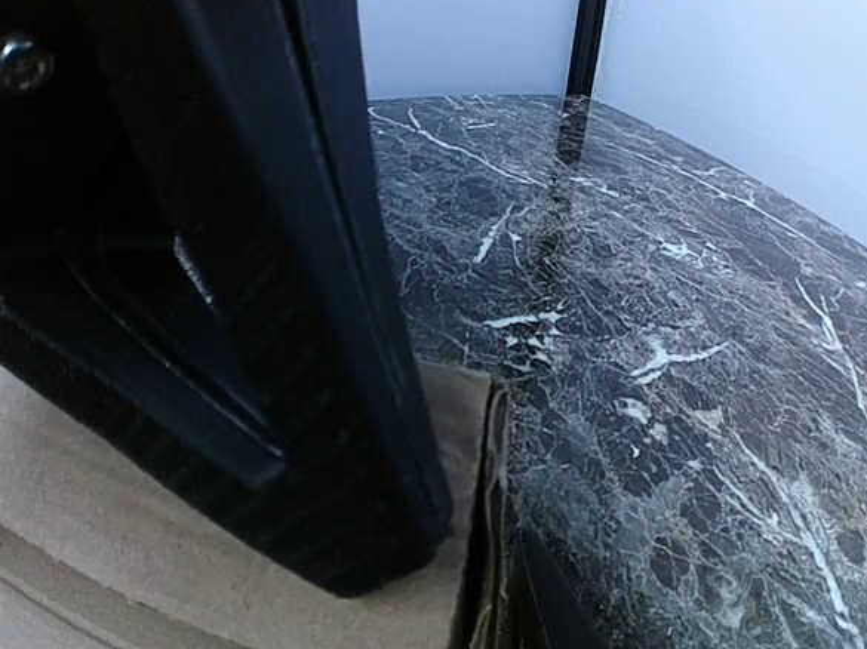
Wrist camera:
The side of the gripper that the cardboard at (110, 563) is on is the left.
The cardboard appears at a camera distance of 47 mm.
